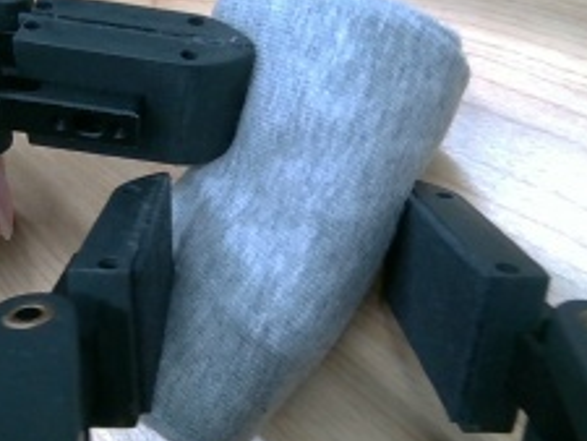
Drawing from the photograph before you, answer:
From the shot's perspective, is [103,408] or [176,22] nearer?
[103,408]

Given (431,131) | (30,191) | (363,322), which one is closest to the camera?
(431,131)

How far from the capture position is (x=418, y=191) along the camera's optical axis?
9.0 cm

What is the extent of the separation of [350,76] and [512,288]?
35mm

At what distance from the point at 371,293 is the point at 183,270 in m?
0.041

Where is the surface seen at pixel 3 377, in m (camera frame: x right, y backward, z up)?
(-0.027, -0.051, -0.015)

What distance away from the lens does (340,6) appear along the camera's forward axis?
82mm

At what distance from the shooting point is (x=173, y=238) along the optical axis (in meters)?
0.091

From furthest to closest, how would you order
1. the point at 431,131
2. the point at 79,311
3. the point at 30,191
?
the point at 30,191 → the point at 431,131 → the point at 79,311

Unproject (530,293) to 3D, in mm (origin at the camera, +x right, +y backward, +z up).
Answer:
(27, -69, -8)

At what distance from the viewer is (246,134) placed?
91 mm

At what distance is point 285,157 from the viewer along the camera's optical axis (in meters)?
0.085

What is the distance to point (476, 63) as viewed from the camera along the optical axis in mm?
129

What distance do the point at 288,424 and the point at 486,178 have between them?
61 millimetres

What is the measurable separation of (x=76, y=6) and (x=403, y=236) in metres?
0.070

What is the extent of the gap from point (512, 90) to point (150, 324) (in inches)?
3.57

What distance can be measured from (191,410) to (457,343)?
39 millimetres

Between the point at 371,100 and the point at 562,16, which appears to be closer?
the point at 371,100

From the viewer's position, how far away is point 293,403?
0.354 feet

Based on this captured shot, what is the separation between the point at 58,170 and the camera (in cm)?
15.9

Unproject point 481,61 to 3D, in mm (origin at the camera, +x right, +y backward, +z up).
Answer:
(41, -128, 35)

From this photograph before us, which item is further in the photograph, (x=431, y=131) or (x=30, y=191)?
(x=30, y=191)

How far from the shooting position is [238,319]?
0.082m
